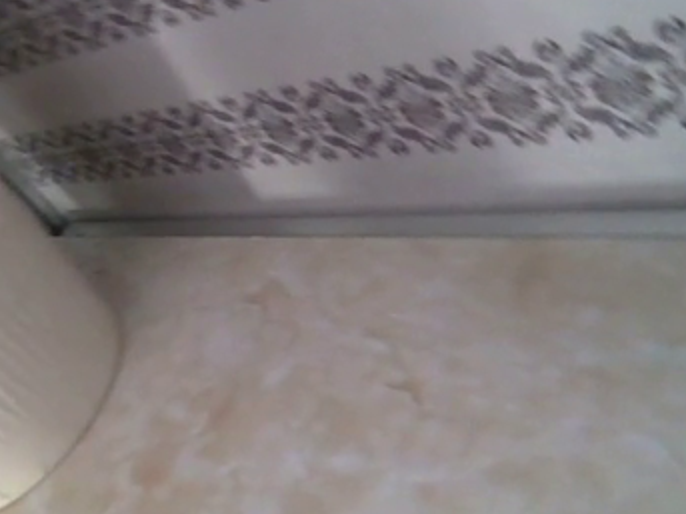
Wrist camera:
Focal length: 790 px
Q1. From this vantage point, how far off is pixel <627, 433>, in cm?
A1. 37.6 centimeters

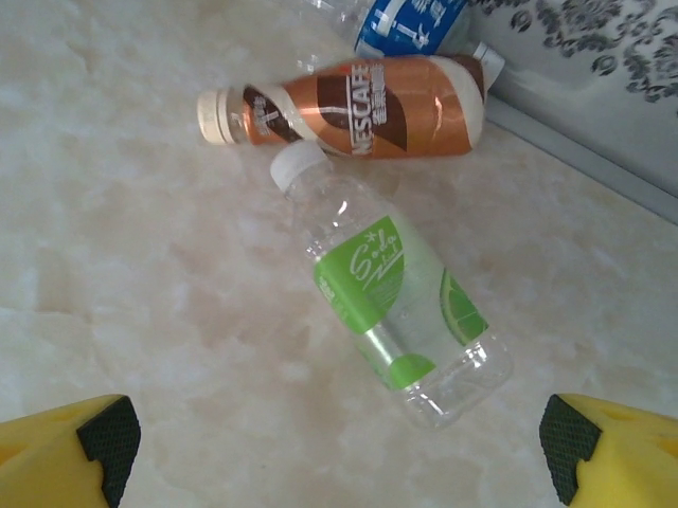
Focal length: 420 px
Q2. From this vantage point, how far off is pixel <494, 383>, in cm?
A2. 19.3 centimeters

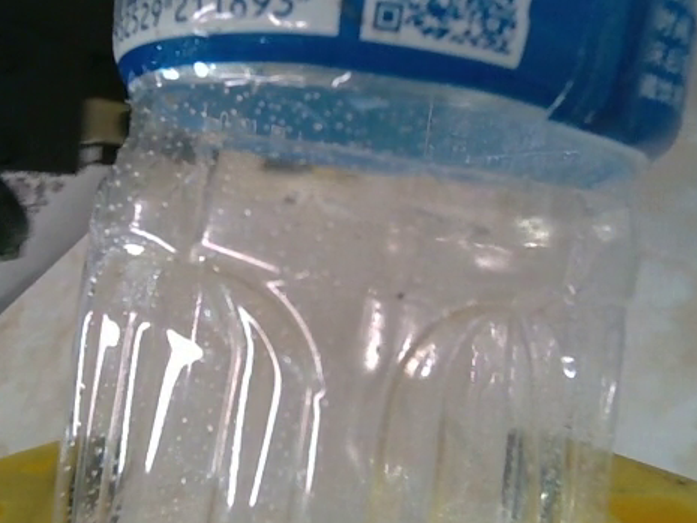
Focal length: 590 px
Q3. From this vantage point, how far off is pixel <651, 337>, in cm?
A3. 28.8 centimeters

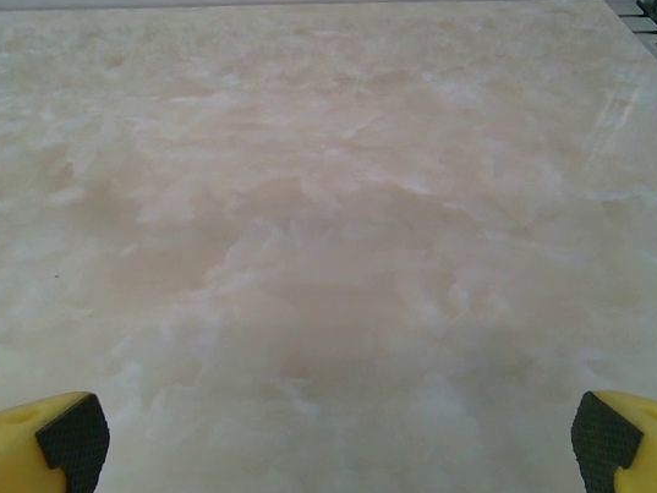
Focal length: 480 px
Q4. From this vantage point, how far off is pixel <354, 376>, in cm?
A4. 17.8 centimeters

